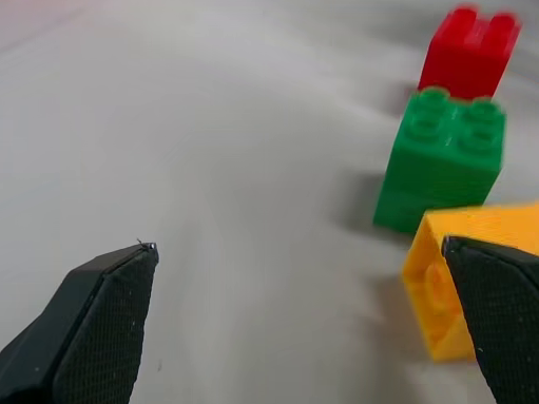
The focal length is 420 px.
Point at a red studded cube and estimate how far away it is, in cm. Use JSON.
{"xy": [470, 51], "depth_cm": 17.0}
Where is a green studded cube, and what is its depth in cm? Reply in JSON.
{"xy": [441, 158], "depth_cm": 12.5}
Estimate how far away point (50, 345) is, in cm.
6.1
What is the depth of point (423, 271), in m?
0.126
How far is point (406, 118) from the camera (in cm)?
13.6
